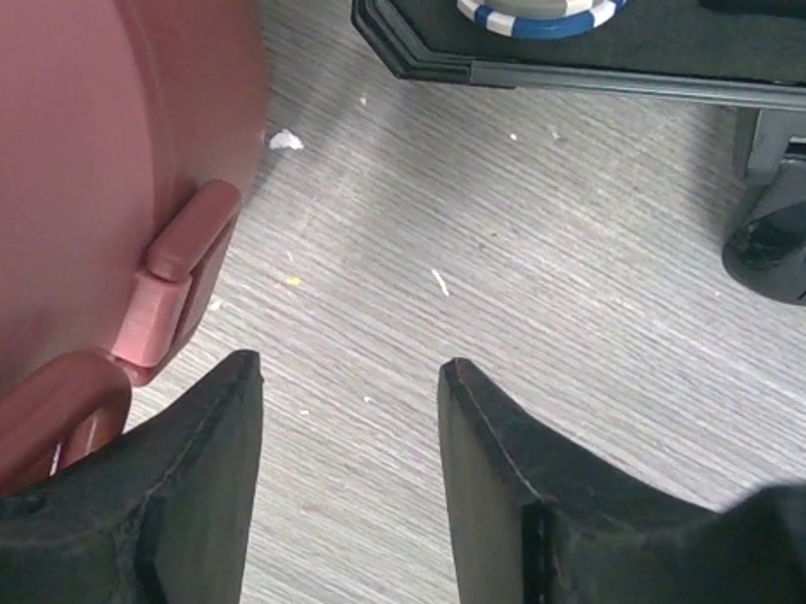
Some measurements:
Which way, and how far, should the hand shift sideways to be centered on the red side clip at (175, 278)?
2.7 cm left
